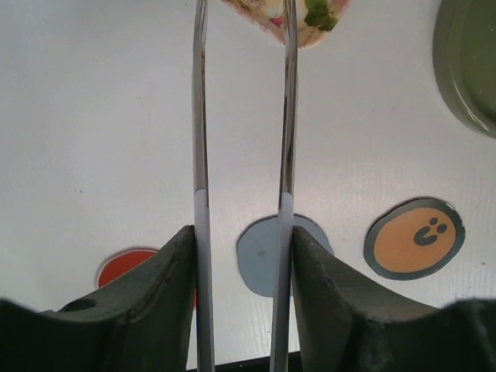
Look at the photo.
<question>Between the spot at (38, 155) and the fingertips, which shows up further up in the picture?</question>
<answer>the spot at (38, 155)</answer>
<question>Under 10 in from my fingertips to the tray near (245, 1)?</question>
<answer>yes</answer>
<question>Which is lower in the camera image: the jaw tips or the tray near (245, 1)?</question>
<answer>the jaw tips</answer>
